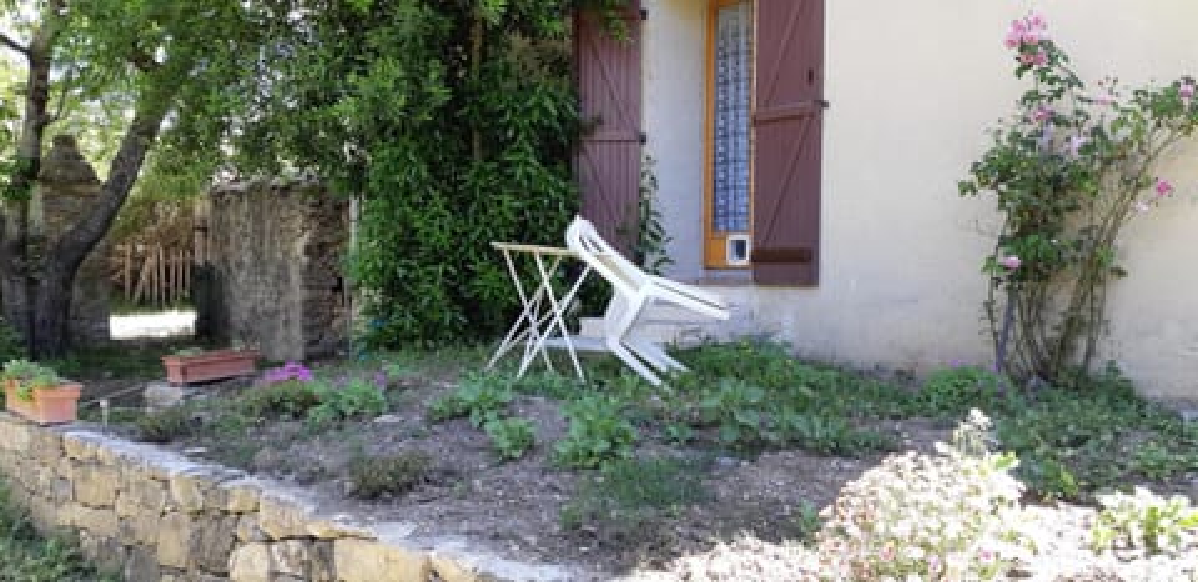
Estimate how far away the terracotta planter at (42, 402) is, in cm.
440.2
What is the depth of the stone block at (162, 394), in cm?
552.0
